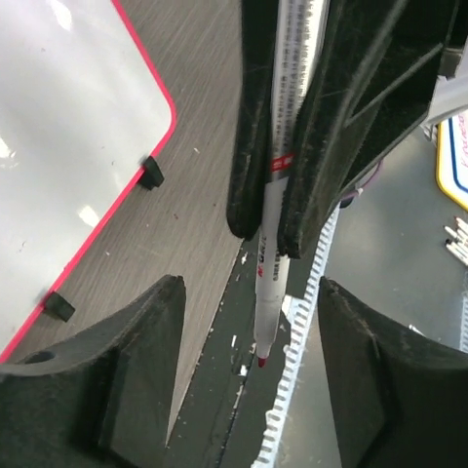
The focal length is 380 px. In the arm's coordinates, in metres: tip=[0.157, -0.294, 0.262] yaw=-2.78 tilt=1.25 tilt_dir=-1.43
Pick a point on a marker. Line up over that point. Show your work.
Marker: at (298, 33)
Spot straight below the gripper: (103, 325)
Error right in the image ~ -0.033 m (measured in the arm's xy plane; from this camera angle, the point appears right of the landing spot)
Error up in the image ~ 0.042 m
Image right, in the arm's axes = (cos(yaw), sin(yaw)) = (cos(-2.78), sin(-2.78)) = (-0.935, -0.354)
Image up, in the arm's axes = (-sin(yaw), cos(yaw)) = (0.354, -0.935)
Move = error right * image right + error up * image up = -0.033 * (-0.935, -0.354) + 0.042 * (0.354, -0.935) = (0.046, -0.028) m
New position = tip + move = (0.157, -0.294) + (0.046, -0.028) = (0.203, -0.322) m
Length of the move = sqrt(0.046**2 + (-0.028)**2) = 0.054 m
Lined up before moving (within 0.02 m)? 0.054 >= 0.02, so no
